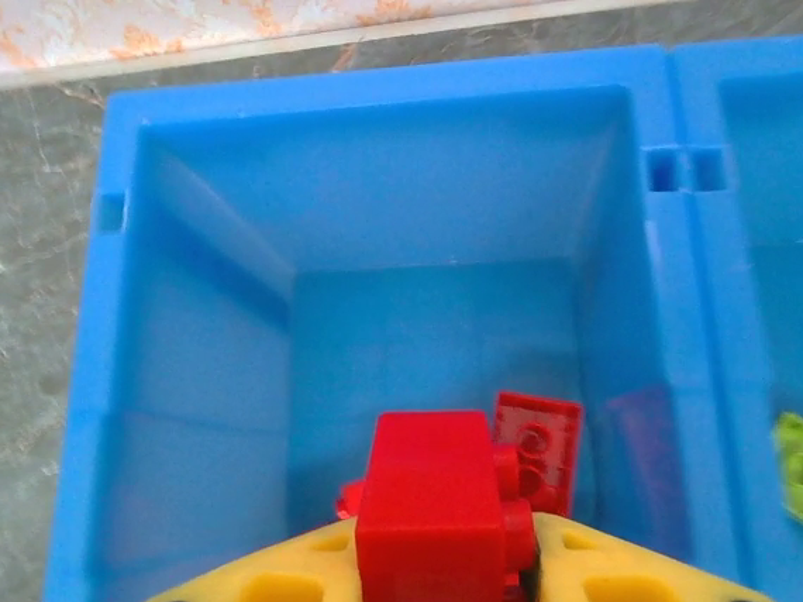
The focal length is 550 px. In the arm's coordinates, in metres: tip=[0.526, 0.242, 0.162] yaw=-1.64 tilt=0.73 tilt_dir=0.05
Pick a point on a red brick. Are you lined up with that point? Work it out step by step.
Red brick: at (430, 522)
Where the gripper would land if it went straight down: (458, 541)
Error right in the picture ~ -0.001 m
Error up in the picture ~ 0.004 m
Picture right, in the arm's axes = (cos(yaw), sin(yaw)) = (cos(-1.64), sin(-1.64)) = (-0.069, -0.998)
Picture up, in the arm's axes = (-sin(yaw), cos(yaw)) = (0.998, -0.069)
Move = error right * picture right + error up * picture up = -0.001 * (-0.069, -0.998) + 0.004 * (0.998, -0.069) = (0.004, 0.001) m
Goal = tip + move = (0.526, 0.242) + (0.004, 0.001) = (0.530, 0.243) m
Distance to move = sqrt(0.004**2 + 0.001**2) = 0.004 m
Lined up (within 0.02 m)? 0.004 < 0.02, so yes
